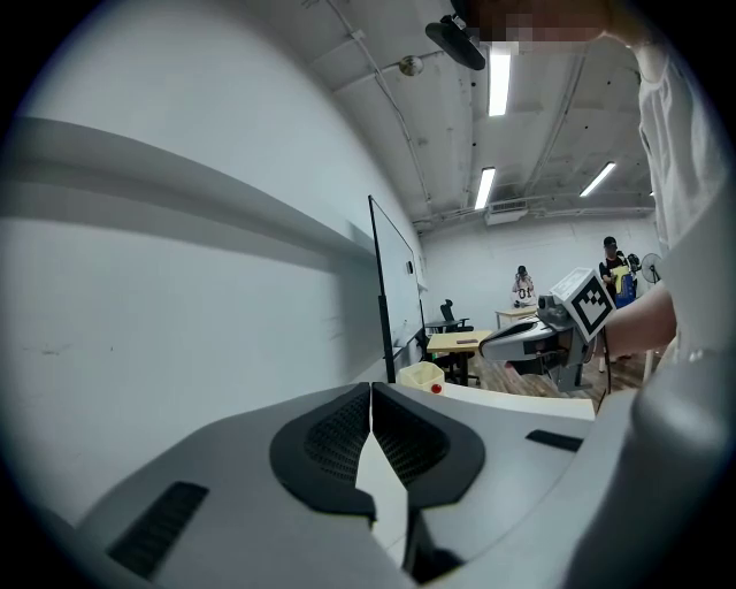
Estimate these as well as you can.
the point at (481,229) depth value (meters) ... 4.24
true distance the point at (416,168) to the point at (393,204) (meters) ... 0.77
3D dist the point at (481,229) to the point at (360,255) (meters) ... 4.68
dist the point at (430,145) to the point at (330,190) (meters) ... 2.38
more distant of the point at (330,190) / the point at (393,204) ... point at (393,204)
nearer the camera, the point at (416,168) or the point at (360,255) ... point at (360,255)
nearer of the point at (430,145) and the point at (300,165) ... point at (300,165)
